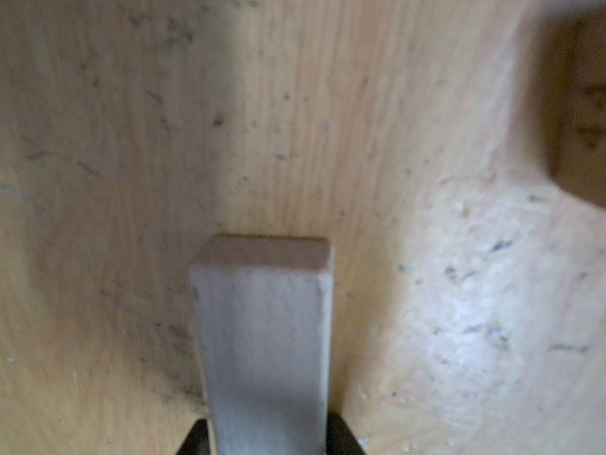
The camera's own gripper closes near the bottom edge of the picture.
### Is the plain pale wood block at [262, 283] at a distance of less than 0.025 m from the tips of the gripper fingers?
no

